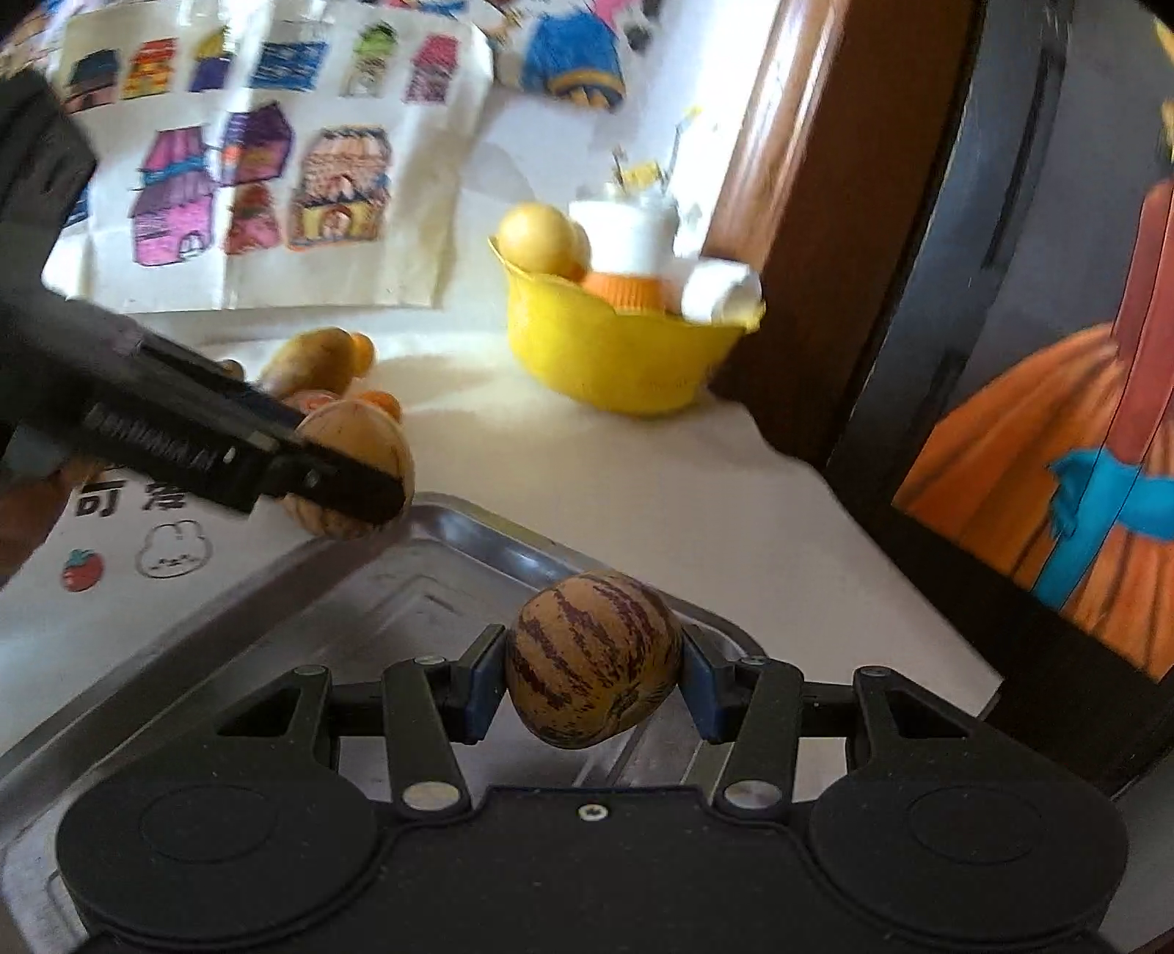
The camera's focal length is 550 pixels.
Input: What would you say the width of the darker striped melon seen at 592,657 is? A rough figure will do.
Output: approx. 44 mm
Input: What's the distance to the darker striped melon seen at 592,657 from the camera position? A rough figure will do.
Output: approx. 118 mm
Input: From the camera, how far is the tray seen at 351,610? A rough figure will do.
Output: approx. 212 mm
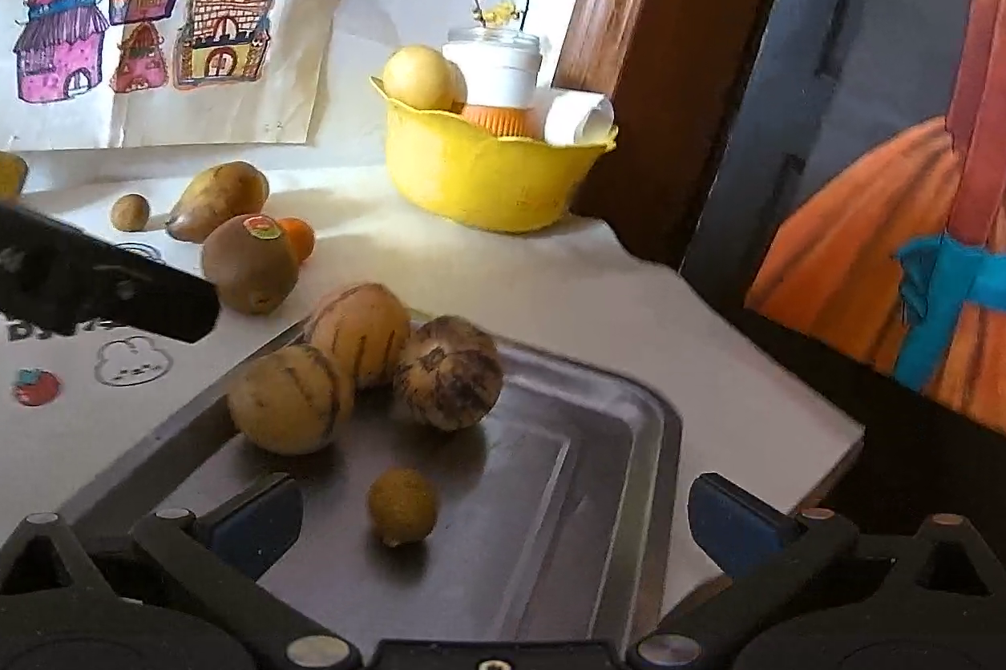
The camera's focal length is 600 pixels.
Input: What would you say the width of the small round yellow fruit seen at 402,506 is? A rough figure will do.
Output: approx. 27 mm
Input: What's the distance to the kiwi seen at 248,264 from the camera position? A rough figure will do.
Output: approx. 299 mm
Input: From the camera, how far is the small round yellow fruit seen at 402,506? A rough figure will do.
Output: approx. 205 mm
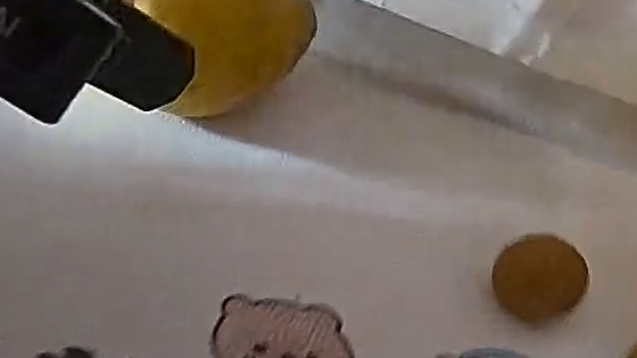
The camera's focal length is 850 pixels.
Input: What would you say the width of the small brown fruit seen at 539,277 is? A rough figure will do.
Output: approx. 29 mm
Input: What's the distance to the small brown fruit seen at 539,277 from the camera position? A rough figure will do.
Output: approx. 257 mm
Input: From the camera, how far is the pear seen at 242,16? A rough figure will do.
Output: approx. 239 mm
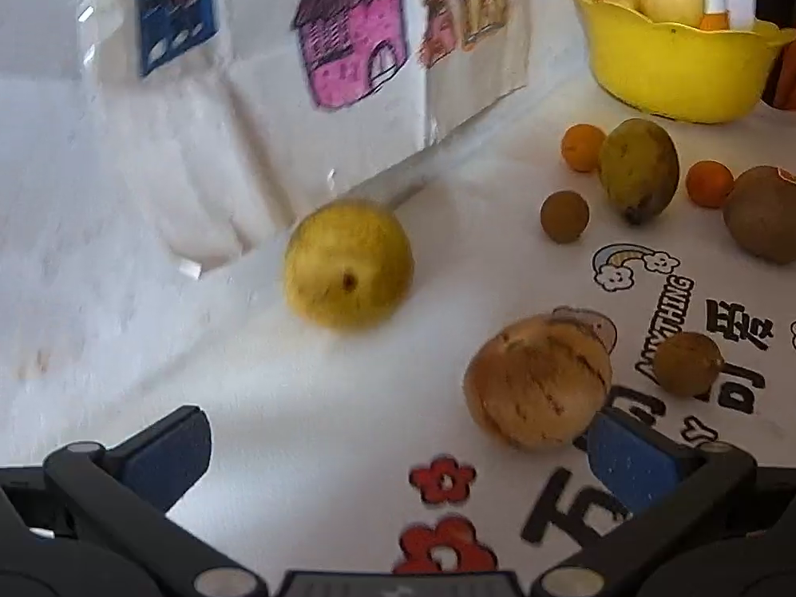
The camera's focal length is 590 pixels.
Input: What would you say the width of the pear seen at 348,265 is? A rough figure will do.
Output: approx. 51 mm
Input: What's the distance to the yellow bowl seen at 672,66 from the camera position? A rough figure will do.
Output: approx. 428 mm
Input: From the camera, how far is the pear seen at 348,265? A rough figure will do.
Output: approx. 221 mm
